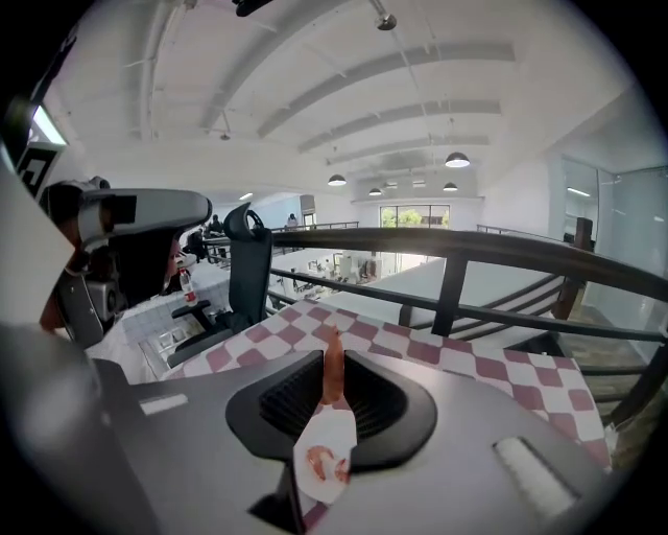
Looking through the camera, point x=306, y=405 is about 3.2 inches away.
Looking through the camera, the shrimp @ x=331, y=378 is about 3.8 inches away.
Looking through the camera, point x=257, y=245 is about 24.2 inches away.
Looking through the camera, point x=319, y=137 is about 141.2 inches away.
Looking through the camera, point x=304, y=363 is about 3.3 inches away.
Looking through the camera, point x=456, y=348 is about 12.5 inches away.
